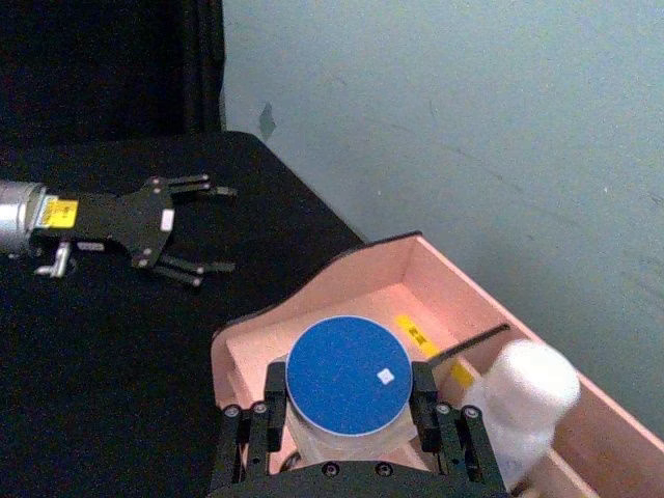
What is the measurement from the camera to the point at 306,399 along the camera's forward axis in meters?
0.149

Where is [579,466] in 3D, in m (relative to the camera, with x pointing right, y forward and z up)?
(0.164, 0.266, -0.143)

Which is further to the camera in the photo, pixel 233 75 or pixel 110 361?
pixel 233 75

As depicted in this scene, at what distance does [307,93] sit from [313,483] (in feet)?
1.991

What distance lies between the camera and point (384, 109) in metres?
0.490

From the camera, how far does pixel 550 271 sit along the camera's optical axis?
35.9cm

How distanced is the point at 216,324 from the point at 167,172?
344mm

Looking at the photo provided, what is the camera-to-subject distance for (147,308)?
1.413 feet

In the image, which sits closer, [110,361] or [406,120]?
[110,361]

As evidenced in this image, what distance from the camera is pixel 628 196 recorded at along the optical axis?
0.293 m

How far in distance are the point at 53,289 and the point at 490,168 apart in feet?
1.529

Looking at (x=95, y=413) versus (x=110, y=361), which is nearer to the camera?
(x=95, y=413)

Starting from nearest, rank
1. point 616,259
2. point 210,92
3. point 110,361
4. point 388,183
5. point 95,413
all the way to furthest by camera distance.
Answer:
1. point 616,259
2. point 95,413
3. point 110,361
4. point 388,183
5. point 210,92

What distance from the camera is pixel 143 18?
761 mm

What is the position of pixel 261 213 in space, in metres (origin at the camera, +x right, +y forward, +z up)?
(-0.099, 0.604, 0.053)

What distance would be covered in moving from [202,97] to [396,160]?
22.80 inches

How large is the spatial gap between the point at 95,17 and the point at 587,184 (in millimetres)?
817

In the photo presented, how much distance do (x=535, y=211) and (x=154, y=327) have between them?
1.246ft

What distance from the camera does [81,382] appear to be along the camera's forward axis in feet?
1.164

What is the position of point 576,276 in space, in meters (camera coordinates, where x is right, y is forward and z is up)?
(0.207, 0.340, -0.023)

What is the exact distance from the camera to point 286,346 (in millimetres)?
310

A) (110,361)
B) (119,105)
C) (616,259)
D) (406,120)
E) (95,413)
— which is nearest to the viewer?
(616,259)

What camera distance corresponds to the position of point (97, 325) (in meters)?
0.405
